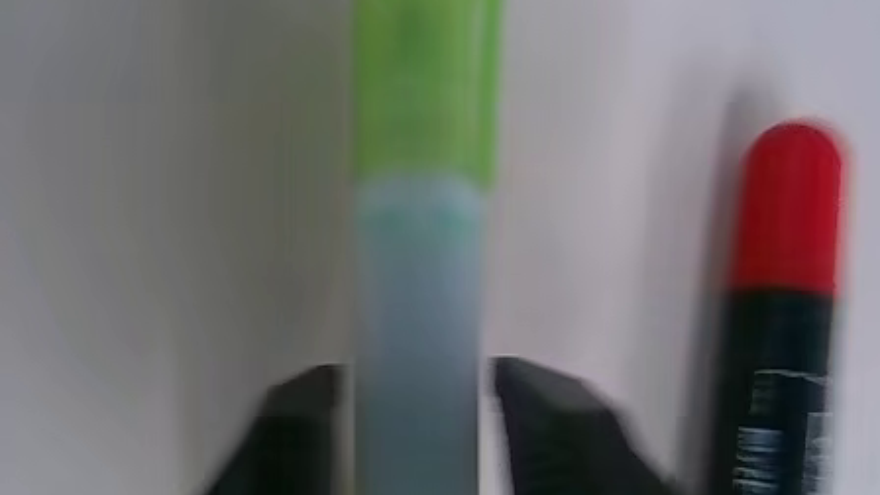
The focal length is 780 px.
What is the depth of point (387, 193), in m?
0.090
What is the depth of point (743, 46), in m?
0.128
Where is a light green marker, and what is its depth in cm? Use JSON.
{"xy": [425, 244], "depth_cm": 9.0}
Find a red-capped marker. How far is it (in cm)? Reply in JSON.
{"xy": [786, 362], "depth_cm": 11.8}
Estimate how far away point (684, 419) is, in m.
0.128
